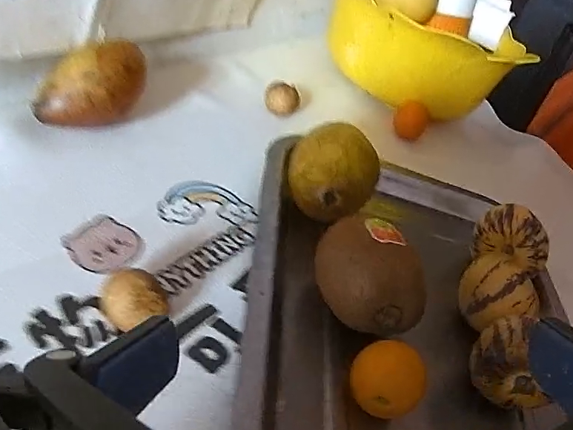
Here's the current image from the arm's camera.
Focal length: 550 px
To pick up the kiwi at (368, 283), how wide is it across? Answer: approximately 0.049 m
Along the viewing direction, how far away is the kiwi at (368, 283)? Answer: approximately 0.247 m
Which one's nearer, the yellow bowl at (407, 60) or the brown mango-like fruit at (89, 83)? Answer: the brown mango-like fruit
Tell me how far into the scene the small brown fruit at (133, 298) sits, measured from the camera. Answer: approximately 0.201 m
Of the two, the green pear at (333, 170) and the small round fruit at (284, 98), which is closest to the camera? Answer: the green pear
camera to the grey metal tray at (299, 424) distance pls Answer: approximately 0.213 m
